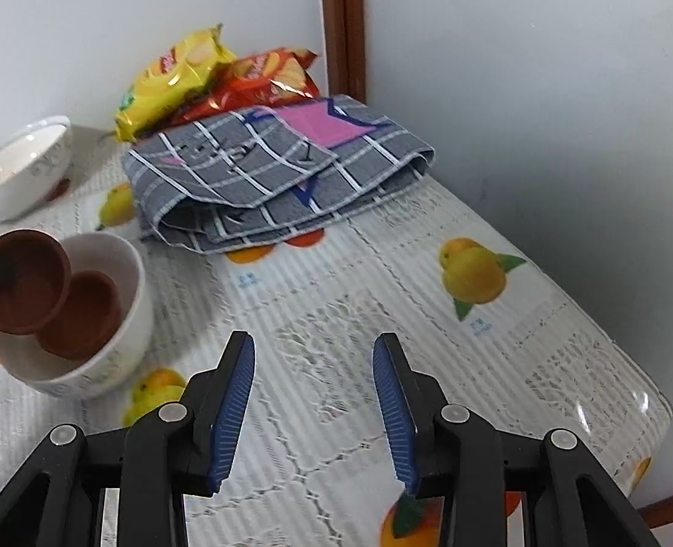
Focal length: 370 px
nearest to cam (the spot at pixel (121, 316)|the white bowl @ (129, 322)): the white bowl @ (129, 322)
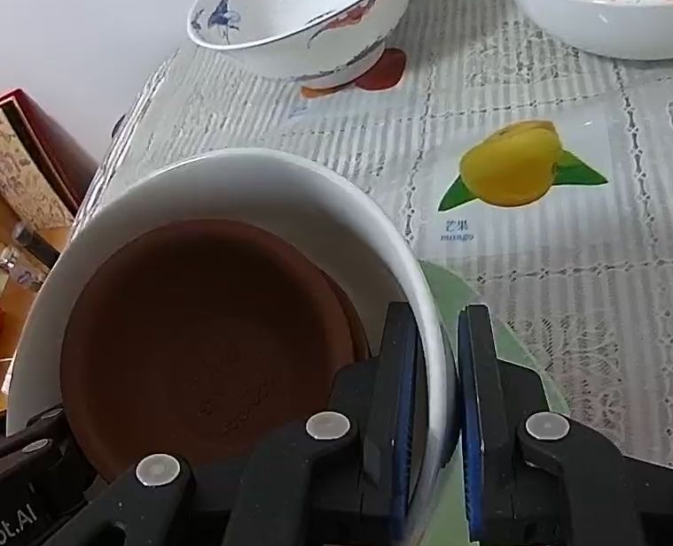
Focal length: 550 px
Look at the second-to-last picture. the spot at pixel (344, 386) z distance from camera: 21.7 centimeters
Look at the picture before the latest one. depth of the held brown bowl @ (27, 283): 17.8 centimeters
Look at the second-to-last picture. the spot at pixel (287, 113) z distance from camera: 36.1 centimeters
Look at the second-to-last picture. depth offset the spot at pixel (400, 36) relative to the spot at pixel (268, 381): 23.7 centimeters
